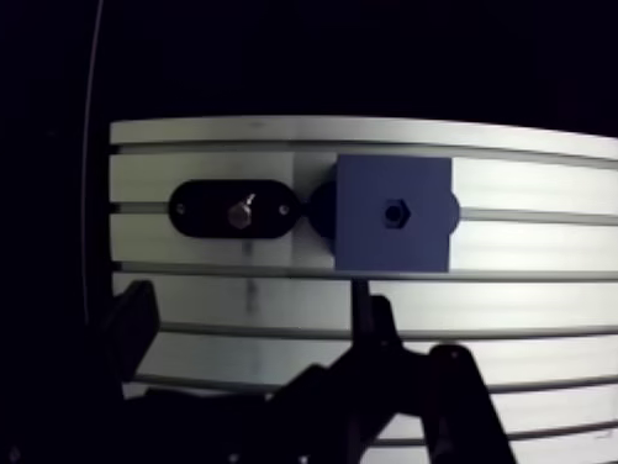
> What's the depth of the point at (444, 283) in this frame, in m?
Its depth is about 0.367 m.
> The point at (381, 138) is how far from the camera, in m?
0.363 m.
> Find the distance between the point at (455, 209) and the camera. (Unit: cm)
Maybe 35.0 cm.
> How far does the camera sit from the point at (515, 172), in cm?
Roughly 35.7 cm.
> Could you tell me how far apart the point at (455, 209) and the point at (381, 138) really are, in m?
Straight line: 0.079 m.
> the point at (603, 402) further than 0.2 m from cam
Yes
